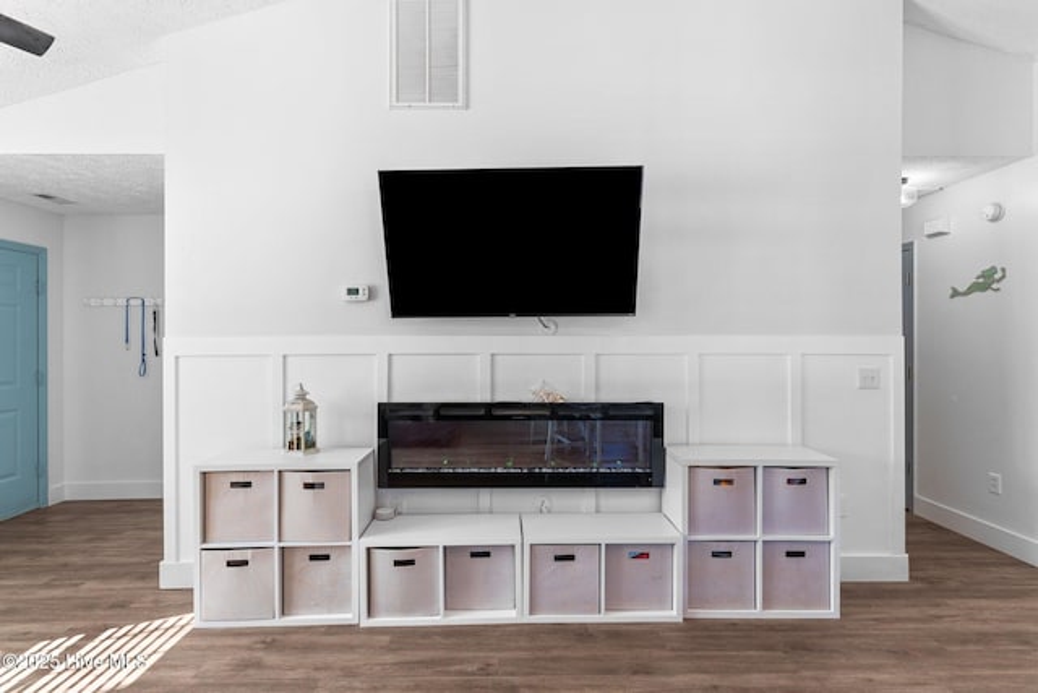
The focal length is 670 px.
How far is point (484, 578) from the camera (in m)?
3.08
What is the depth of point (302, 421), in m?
3.29
